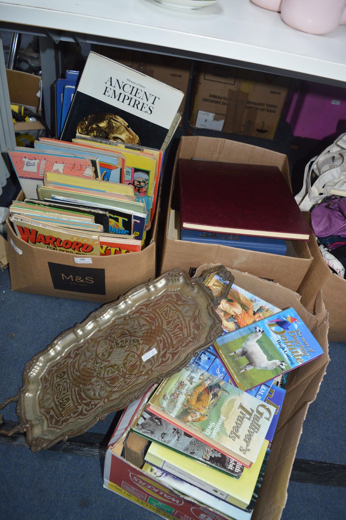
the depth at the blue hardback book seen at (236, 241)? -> approximately 119.7 centimetres
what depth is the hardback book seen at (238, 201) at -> approximately 126.5 centimetres
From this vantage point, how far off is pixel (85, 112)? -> approximately 120.6 centimetres
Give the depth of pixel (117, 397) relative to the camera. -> approximately 101.4 centimetres
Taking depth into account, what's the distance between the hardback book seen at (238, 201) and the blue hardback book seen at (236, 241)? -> approximately 12.9 centimetres
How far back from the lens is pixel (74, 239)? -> approximately 113.4 centimetres
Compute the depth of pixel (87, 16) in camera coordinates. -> approximately 87.8 centimetres
